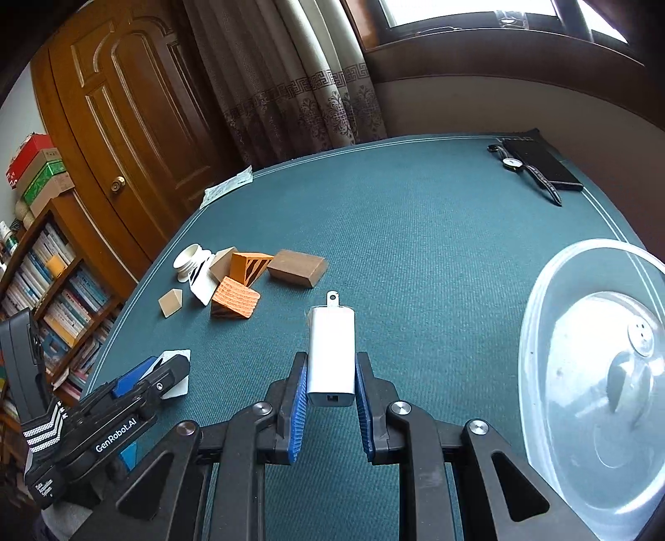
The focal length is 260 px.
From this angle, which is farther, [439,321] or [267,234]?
[267,234]

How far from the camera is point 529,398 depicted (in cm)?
8.8

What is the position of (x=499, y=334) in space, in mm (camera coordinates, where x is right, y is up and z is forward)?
(111, -28, 145)

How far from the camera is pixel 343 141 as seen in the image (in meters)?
0.632

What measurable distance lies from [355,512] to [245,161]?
108.4 centimetres

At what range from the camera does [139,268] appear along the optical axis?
93.8cm

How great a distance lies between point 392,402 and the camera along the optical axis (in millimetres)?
81

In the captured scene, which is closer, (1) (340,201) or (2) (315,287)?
(2) (315,287)

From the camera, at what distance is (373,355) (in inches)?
6.69

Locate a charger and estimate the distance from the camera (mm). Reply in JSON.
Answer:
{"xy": [333, 354], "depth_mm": 108}

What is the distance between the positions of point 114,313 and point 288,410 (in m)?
1.208

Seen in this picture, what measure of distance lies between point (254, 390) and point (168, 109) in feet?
3.863

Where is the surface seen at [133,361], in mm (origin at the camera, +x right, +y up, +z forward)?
(-265, -90, 251)

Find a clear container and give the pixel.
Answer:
(599,375)

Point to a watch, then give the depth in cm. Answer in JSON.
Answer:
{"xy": [512, 164], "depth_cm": 25.8}

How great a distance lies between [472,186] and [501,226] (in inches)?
3.34

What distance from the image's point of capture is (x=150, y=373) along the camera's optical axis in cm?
14.3

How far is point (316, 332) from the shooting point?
0.376 feet

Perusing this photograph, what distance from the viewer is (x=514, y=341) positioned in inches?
5.44

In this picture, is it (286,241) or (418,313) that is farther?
(286,241)
